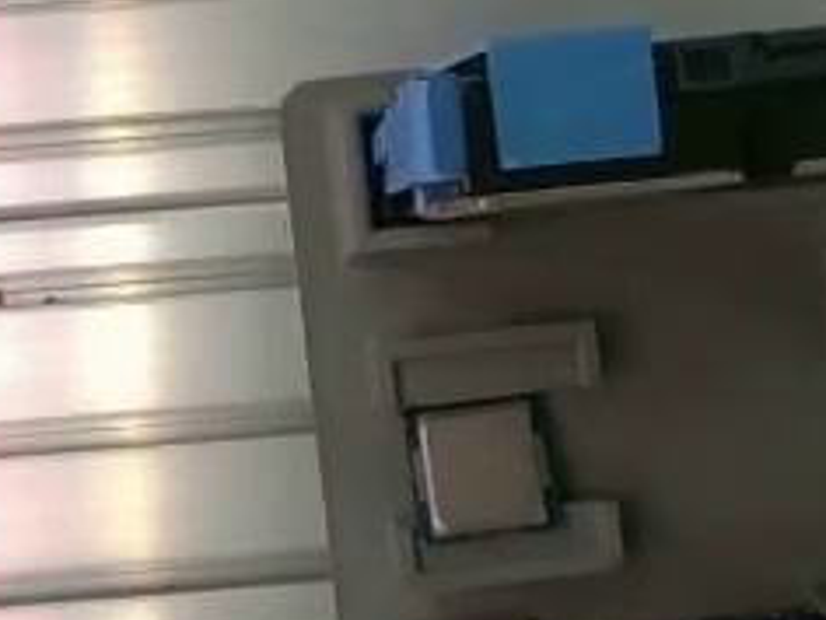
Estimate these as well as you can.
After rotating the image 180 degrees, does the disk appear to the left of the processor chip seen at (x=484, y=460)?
yes
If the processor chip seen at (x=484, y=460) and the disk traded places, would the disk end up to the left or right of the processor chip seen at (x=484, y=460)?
left
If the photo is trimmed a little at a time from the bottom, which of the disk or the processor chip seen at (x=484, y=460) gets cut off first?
the processor chip
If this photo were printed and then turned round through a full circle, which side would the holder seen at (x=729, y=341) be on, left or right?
right
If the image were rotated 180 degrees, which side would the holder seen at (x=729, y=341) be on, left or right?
left
